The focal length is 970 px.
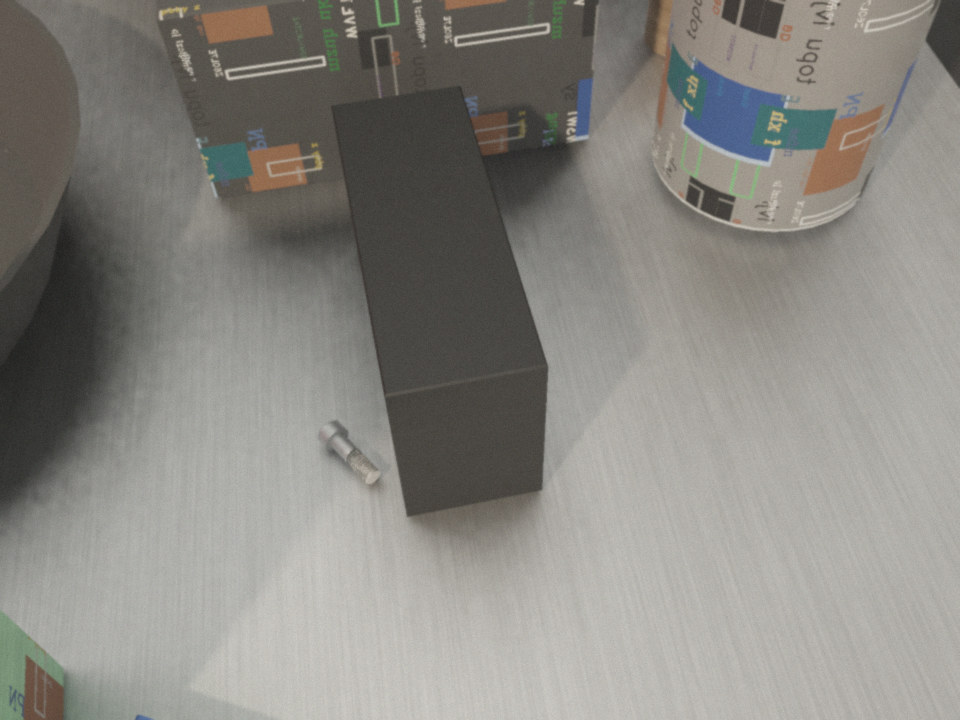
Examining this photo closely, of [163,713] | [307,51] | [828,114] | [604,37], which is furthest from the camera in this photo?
[604,37]

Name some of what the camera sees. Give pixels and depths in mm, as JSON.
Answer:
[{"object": "block", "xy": [443, 302], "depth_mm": 230}]

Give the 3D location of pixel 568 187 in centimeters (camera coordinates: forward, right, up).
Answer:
(33.5, 3.0, 5.9)

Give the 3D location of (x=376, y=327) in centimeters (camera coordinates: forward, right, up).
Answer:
(22.7, -2.4, 0.8)

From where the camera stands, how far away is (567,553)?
0.834 ft

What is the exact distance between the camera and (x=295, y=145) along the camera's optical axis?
0.325 m

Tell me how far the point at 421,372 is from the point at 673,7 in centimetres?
15.0

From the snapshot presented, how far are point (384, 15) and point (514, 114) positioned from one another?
0.060m

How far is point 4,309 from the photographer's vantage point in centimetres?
26.6

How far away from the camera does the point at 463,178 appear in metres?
0.256

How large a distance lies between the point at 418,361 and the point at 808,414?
12.3 centimetres

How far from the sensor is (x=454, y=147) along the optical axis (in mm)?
263

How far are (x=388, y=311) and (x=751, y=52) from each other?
0.415ft

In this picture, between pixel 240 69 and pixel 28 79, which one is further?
pixel 28 79

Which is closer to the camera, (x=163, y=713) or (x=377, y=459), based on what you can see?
(x=163, y=713)

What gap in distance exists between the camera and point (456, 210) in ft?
0.816

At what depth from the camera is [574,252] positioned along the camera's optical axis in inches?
12.49

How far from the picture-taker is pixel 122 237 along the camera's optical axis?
1.072 feet
